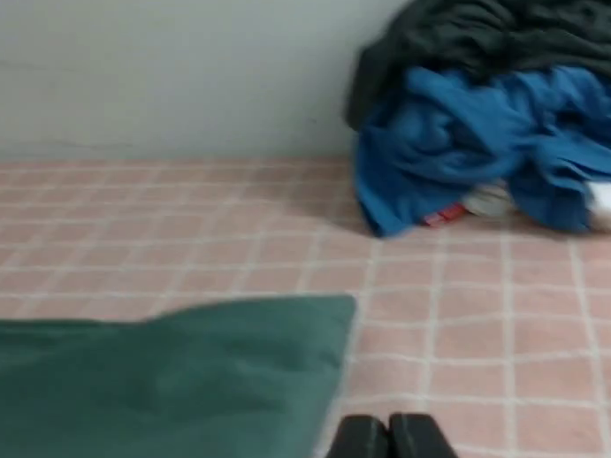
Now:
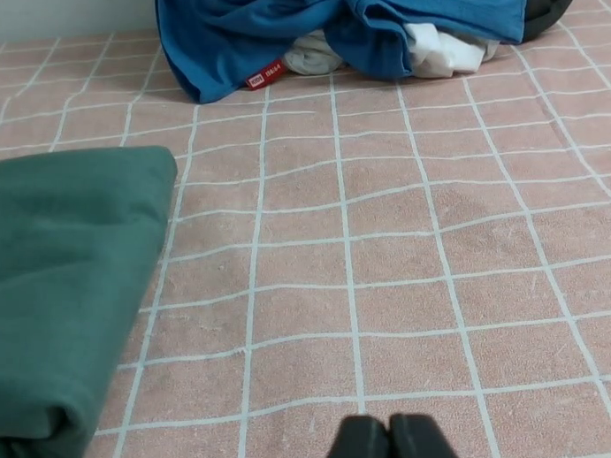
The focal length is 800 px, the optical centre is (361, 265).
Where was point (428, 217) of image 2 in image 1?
[593, 388]
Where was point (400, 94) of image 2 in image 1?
[573, 246]
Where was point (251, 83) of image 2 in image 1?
[429, 221]
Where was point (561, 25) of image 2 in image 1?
out of view
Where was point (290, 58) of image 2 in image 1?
[468, 200]
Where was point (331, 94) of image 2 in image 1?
[504, 240]
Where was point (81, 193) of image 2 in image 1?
[275, 336]
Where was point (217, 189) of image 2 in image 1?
[390, 331]
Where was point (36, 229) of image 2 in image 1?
[234, 368]
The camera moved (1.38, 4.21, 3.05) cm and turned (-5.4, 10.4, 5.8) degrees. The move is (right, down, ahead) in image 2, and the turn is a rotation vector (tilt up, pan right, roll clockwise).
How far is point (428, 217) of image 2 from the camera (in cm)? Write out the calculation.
In image 1: (593, 388)
Lens distortion: small
Corrected for the turn = (593, 388) rotated by (5.4, -10.4, -5.8) degrees = (448, 293)
Disparity in y = 293 - 217 = 76 px
Pixels from centre = 293 - 265 = 28 px
Depth = (focal length * move down - pixels from centre * move ahead) / disparity = (800 * 4.21 - 28 * 3.05) / 76 = (3368 - 85.4) / 76 = 3282.6 / 76 = 43.2 cm
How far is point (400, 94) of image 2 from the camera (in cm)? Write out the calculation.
In image 1: (573, 246)
Lens distortion: small
Corrected for the turn = (573, 246) rotated by (5.4, -10.4, -5.8) degrees = (418, 158)
Disparity in y = 158 - 94 = 64 px
Pixels from centre = 158 - 265 = -107 px
Depth = (focal length * move down - pixels from centre * move ahead) / disparity = (800 * 4.21 - (-107) * 3.05) / 64 = (3368 - (-326.35)) / 64 = 3694.35 / 64 = 57.7 cm
